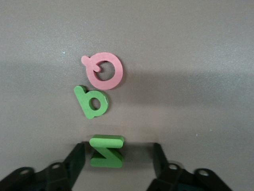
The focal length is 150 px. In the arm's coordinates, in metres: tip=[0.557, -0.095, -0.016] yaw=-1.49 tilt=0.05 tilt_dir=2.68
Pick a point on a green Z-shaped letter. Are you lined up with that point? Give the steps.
Green Z-shaped letter: pixel (106, 151)
Where the gripper would land: (118, 155)
Offset right in the image ≈ -0.010 m
Offset up in the image ≈ 0.013 m
Image right, in the arm's axes = (cos(yaw), sin(yaw)) = (cos(-1.49), sin(-1.49)) = (0.081, -0.997)
Image up, in the arm's axes = (-sin(yaw), cos(yaw)) = (0.997, 0.081)
Move = offset right × image right + offset up × image up = -0.010 × (0.081, -0.997) + 0.013 × (0.997, 0.081) = (0.012, 0.011) m
New position = tip + move = (0.557, -0.095) + (0.012, 0.011) = (0.569, -0.084) m
Distance to move = √(0.012² + 0.011²) = 0.016 m
Lined up (within 0.02 m)? 0.016 < 0.02, so yes
